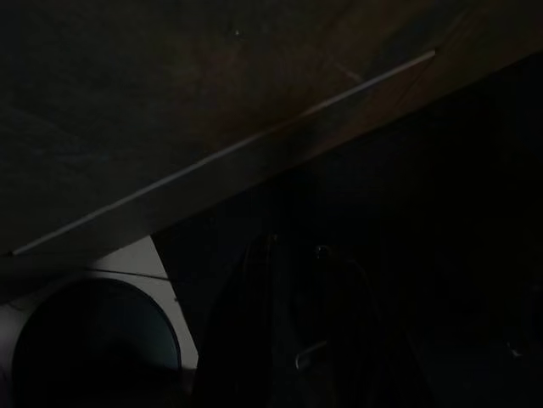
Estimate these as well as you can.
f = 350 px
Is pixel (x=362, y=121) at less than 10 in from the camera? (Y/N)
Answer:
N
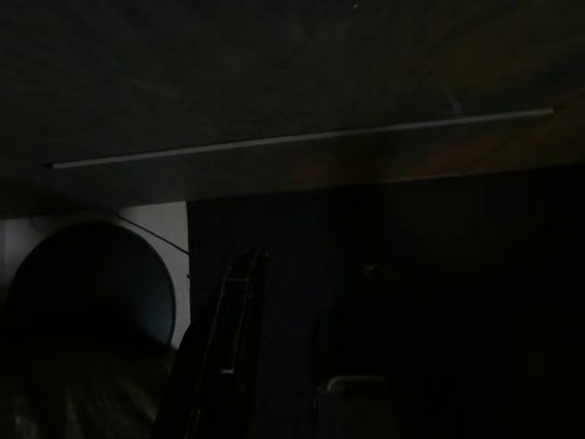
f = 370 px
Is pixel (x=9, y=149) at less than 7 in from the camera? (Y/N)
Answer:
N
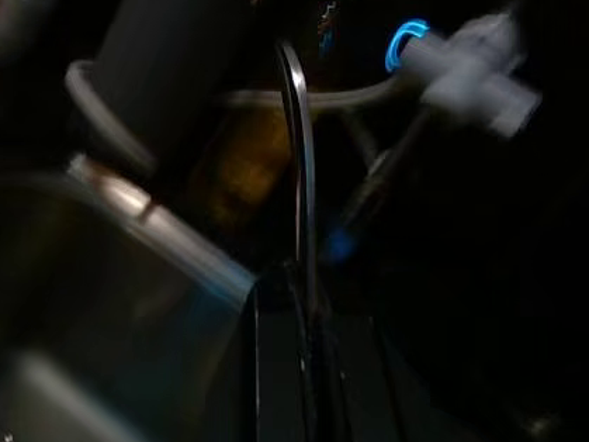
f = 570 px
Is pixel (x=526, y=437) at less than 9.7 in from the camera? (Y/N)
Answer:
N
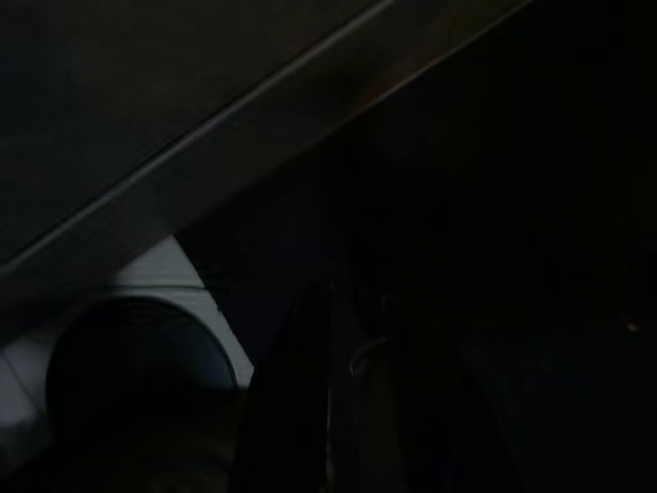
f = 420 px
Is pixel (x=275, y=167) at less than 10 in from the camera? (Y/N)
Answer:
N
